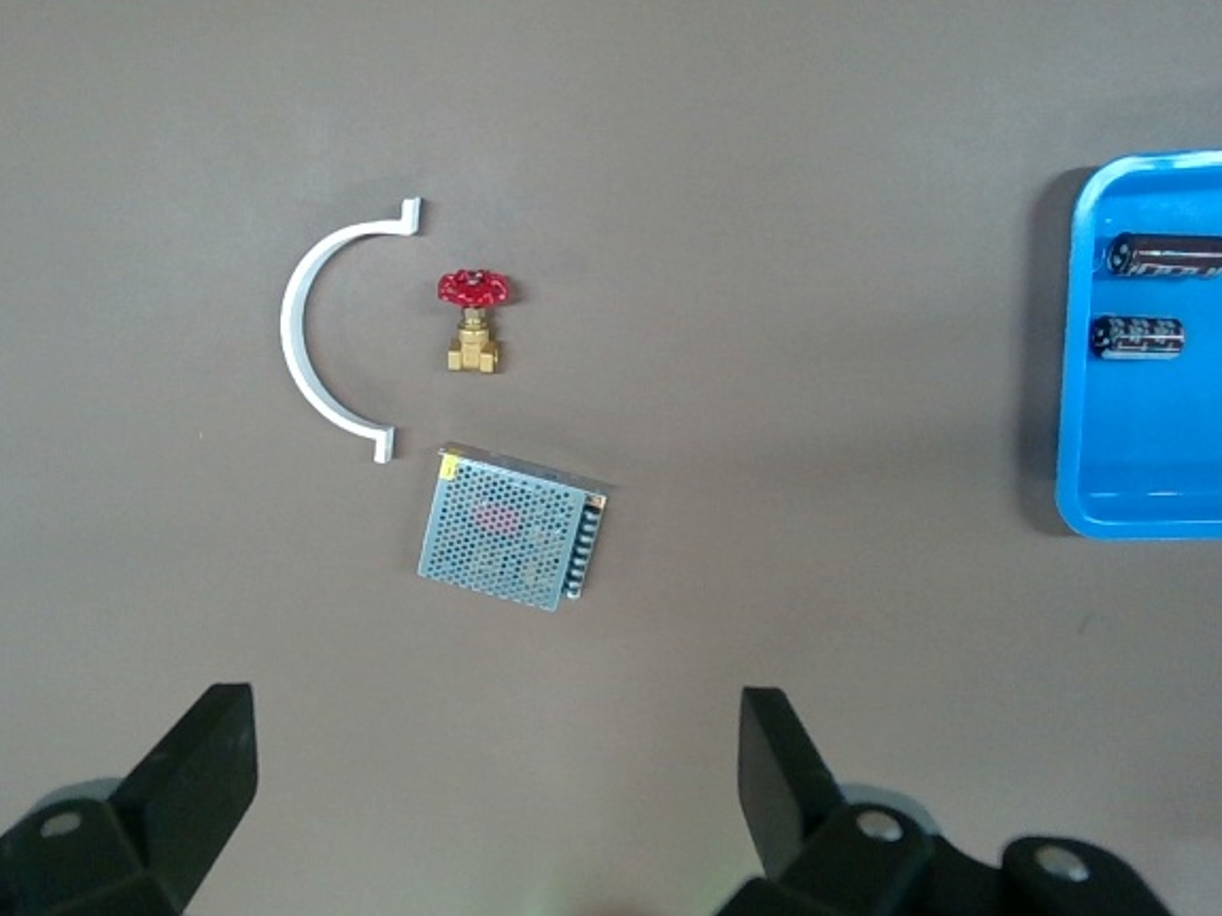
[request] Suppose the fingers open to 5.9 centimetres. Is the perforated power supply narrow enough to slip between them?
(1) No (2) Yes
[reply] (1) No
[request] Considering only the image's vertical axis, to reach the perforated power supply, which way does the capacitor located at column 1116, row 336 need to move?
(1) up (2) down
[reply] (2) down
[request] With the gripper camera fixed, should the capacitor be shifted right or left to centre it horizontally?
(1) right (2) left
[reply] (2) left
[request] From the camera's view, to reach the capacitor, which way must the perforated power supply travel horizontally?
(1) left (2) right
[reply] (2) right
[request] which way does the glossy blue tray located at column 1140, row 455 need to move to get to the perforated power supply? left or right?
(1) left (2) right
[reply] (1) left
